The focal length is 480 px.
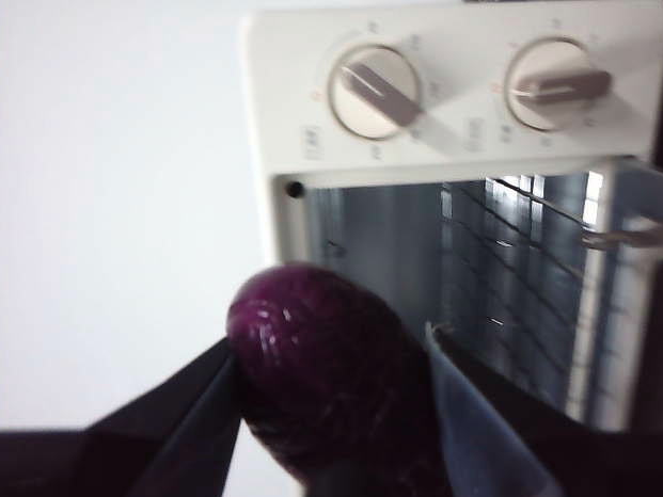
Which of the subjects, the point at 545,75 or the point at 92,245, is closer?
the point at 545,75

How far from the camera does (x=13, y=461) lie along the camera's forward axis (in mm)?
54

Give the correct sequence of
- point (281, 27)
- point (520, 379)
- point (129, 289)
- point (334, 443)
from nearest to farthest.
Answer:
point (334, 443) → point (281, 27) → point (520, 379) → point (129, 289)

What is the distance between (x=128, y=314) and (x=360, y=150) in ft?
1.275

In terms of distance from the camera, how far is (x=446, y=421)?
114 millimetres

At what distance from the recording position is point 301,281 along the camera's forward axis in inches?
4.20

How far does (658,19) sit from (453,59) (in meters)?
0.087

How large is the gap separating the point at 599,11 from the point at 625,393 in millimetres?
197

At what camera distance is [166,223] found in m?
0.491

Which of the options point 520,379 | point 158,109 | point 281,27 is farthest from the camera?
point 158,109

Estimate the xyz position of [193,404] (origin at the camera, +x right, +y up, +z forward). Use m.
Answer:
(-0.026, -0.029, 0.091)

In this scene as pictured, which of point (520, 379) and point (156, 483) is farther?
point (520, 379)

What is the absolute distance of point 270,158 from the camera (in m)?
0.214

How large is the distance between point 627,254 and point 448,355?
6.89 inches

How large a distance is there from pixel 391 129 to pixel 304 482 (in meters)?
0.147

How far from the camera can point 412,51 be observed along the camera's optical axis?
0.197 metres

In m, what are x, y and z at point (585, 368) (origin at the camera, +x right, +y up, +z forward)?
(0.141, -0.067, 0.265)

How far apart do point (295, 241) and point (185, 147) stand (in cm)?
29.1

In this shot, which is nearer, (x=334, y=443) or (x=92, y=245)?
(x=334, y=443)

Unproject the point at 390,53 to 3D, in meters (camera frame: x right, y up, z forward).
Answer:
(0.024, 0.079, 0.195)

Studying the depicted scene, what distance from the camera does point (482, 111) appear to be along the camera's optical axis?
20.6 centimetres

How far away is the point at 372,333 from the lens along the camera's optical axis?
4.17 inches

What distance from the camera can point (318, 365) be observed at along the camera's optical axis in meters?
0.099
